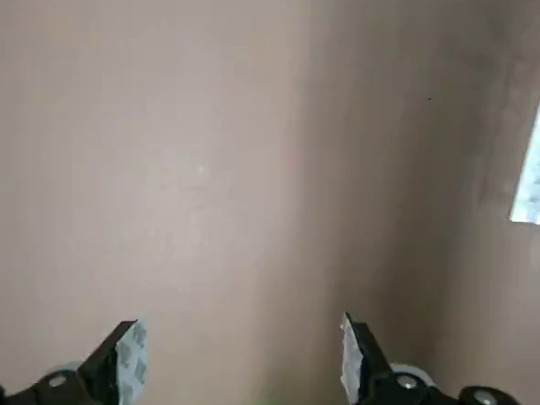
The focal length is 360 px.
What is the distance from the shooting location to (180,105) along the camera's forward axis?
513 mm

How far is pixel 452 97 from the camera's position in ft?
1.70

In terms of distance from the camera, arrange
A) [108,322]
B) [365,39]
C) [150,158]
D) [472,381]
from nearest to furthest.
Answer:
[365,39]
[150,158]
[108,322]
[472,381]

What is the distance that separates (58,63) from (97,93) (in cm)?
6.4

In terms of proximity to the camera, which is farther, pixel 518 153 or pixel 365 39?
pixel 518 153

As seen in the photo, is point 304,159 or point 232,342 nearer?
point 304,159

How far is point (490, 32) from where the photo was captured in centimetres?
49.9

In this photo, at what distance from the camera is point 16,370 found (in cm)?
61.3

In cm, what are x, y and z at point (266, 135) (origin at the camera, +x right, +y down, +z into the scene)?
(-0.5, -9.9, 52.5)

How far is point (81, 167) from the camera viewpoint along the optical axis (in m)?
0.53

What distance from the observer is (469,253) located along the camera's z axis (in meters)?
0.58

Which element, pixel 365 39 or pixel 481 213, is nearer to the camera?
pixel 365 39

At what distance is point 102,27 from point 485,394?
0.57 metres

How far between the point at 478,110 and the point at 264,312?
0.45m

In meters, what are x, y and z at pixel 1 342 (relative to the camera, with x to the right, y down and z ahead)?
(-0.467, 0.243, 0.599)

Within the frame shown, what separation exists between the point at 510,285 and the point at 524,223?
0.359 feet

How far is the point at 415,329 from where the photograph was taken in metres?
0.61

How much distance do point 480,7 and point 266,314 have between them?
55.0 cm

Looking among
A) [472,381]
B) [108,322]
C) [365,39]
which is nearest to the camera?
[365,39]

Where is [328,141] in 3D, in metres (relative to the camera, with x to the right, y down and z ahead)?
(0.086, -0.090, 0.530)

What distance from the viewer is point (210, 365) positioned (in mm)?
618

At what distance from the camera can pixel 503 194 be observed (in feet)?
1.82

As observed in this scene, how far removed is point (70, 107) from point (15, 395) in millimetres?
503
